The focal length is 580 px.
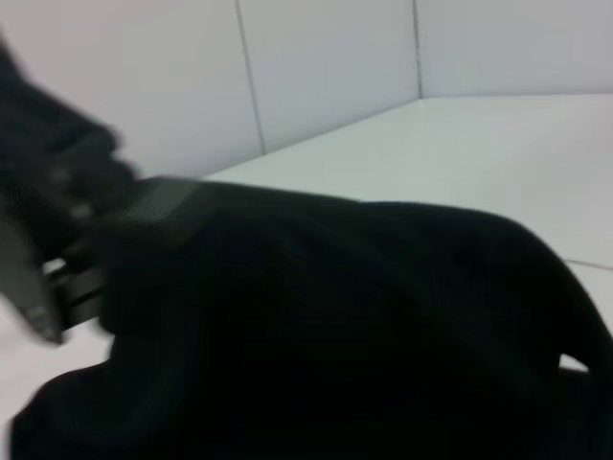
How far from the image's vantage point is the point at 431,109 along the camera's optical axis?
1.071m

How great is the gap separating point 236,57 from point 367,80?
29.0 centimetres

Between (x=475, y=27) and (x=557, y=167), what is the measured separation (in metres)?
0.508

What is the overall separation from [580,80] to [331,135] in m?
0.414

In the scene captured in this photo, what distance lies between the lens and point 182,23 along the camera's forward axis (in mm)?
819

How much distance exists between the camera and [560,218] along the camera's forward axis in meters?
0.499

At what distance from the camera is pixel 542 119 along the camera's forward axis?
85.0 cm

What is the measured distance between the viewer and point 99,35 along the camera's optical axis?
2.460 feet

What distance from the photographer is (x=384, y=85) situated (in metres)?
1.108

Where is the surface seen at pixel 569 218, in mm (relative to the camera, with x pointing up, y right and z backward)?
(11, 218, -496)

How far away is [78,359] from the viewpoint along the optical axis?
1.323ft

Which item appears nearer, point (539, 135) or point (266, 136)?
point (539, 135)

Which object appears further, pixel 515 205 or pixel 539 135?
pixel 539 135

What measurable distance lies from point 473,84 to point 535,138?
363 mm

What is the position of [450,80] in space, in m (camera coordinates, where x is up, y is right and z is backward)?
(0.292, 0.266, -1.120)

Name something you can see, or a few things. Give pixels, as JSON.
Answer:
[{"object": "cloth", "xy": [363, 326]}]

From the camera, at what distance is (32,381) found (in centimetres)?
38.4

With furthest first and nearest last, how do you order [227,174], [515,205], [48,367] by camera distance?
[227,174] > [515,205] > [48,367]
